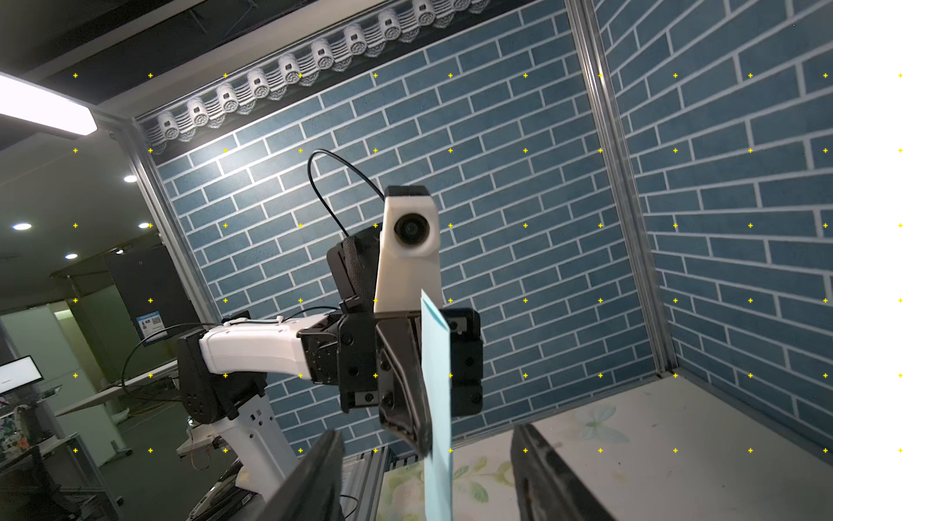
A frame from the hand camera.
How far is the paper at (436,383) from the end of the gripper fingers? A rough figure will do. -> 3 cm.
